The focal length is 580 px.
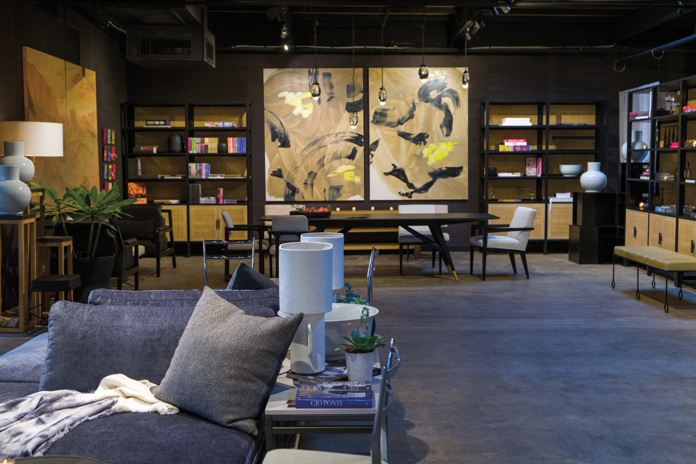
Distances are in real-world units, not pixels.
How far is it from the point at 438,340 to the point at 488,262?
167 inches

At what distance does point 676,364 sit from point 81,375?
3.73 metres

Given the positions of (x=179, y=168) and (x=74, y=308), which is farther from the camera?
(x=179, y=168)

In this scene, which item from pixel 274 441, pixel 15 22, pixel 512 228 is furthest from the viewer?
pixel 512 228

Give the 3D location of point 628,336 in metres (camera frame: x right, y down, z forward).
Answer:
(2.26, 0.84, 4.67)

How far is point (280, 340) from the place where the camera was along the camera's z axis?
2.04 metres

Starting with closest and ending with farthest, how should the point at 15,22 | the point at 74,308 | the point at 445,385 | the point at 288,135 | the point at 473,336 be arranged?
the point at 74,308, the point at 445,385, the point at 473,336, the point at 15,22, the point at 288,135

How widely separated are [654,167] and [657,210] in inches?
22.7

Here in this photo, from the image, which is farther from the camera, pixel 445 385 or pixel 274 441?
pixel 445 385

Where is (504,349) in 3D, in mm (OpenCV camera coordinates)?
(1179, 884, 4359)

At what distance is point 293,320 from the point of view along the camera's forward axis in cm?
203

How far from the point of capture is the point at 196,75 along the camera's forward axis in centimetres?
934

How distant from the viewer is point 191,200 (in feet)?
30.2

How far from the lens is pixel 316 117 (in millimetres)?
9492

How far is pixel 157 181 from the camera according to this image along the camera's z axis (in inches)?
378

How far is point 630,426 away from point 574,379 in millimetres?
698

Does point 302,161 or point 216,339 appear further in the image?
point 302,161

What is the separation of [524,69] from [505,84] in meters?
0.38

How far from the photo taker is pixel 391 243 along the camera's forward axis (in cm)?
951

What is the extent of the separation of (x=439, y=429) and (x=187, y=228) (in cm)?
701

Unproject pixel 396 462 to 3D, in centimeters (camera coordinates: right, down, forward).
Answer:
(22, 105, 263)

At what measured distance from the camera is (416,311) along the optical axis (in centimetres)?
561

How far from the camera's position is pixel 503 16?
29.5 ft
